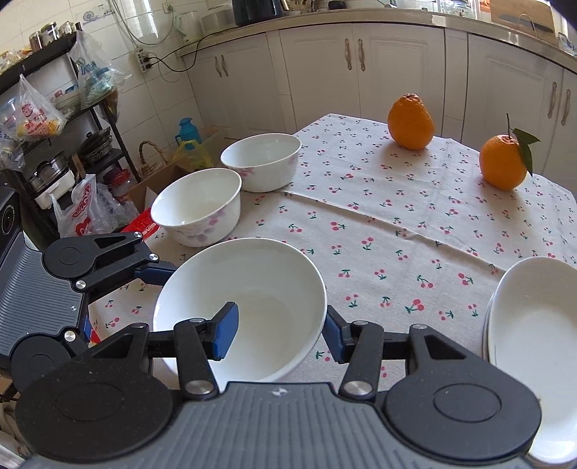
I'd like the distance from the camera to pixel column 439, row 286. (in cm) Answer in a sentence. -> Measured from the camera, pixel column 439, row 286 is 21.6 cm away.
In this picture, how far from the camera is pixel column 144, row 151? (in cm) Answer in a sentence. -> Looking through the camera, pixel column 144, row 151 is about 149.8 cm away.
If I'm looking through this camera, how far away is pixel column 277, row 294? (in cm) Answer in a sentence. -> The z-distance from the camera to pixel column 277, row 294 is 17.6 cm.
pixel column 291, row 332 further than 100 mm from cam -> yes
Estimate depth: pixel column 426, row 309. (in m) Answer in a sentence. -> Looking through the camera, pixel column 426, row 309 is about 0.203 m away.
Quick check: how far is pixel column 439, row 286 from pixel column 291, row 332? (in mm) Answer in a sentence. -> Pixel column 439, row 286 and pixel column 291, row 332 are 151 mm apart.
